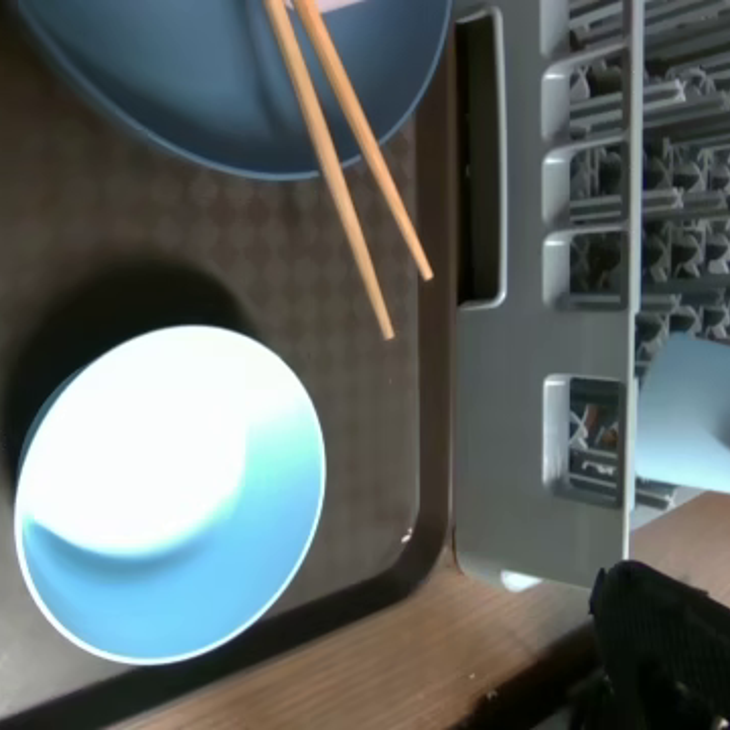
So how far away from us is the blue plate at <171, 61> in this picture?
Somewhere near 26.1 centimetres.
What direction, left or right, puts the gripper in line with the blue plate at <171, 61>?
Easy: left.
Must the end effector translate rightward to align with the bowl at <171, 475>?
no
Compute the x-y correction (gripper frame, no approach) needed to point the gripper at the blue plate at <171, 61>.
Go 4.4 centimetres left and 6.6 centimetres up.
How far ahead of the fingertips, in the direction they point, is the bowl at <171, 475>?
Around 15.5 centimetres to go.
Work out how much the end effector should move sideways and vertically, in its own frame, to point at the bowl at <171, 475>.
Go 4.6 centimetres left and 8.9 centimetres down.
